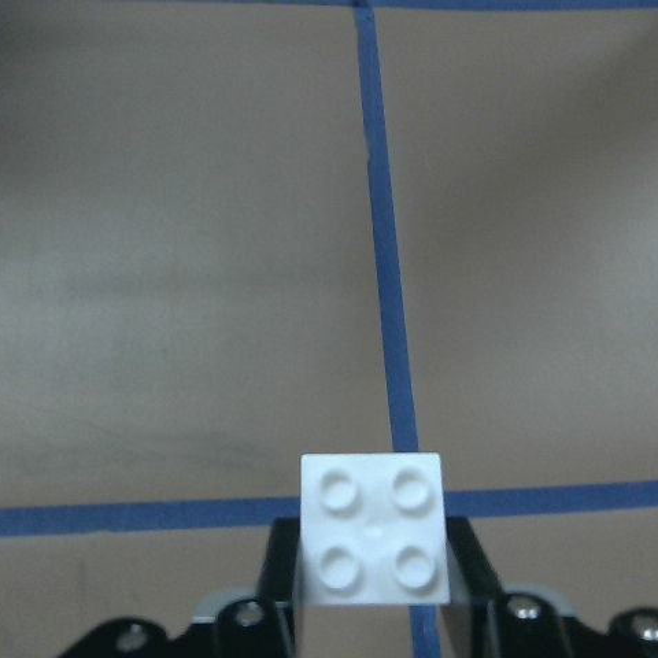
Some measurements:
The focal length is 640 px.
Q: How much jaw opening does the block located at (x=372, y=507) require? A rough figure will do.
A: approximately 3 cm
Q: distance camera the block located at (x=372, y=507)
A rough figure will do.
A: approximately 14 cm
